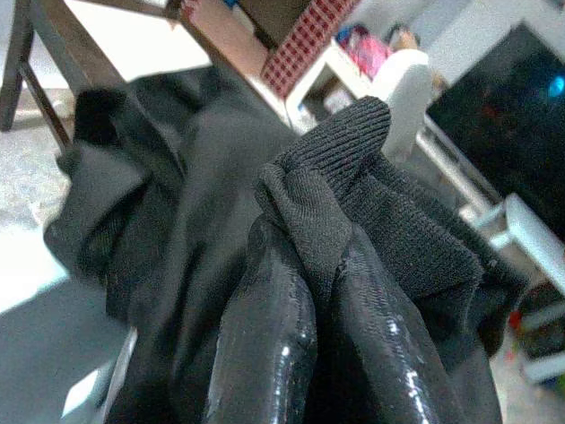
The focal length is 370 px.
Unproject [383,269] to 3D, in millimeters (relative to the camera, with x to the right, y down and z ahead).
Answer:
(18, 10, 65)

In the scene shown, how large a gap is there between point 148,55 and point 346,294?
77.6 centimetres

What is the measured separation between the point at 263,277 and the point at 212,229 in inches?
1.90

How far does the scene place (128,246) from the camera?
127 mm

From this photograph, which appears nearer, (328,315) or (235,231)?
(328,315)

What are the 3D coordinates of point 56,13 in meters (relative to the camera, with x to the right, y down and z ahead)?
(-0.388, -0.341, 0.626)

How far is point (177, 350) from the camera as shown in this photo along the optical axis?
9.1 centimetres

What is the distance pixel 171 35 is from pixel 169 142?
804mm

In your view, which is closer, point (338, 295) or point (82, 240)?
point (338, 295)

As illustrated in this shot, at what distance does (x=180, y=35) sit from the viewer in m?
0.84

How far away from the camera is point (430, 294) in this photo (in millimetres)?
90

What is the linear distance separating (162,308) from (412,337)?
6.9cm

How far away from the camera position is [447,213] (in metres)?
0.10

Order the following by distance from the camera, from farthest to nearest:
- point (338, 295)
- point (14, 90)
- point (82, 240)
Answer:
point (14, 90), point (82, 240), point (338, 295)

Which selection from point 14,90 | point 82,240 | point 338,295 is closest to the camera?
point 338,295

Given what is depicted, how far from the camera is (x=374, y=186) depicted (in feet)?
0.32

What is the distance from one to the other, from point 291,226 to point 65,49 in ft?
2.23

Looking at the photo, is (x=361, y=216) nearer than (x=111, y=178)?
Yes

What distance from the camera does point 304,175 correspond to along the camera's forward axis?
3.15 inches

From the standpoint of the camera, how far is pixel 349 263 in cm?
6.4

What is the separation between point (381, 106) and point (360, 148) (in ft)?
0.05

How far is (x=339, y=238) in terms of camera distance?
0.07m

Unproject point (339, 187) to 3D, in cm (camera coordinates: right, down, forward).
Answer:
(1.4, -0.6, 9.2)
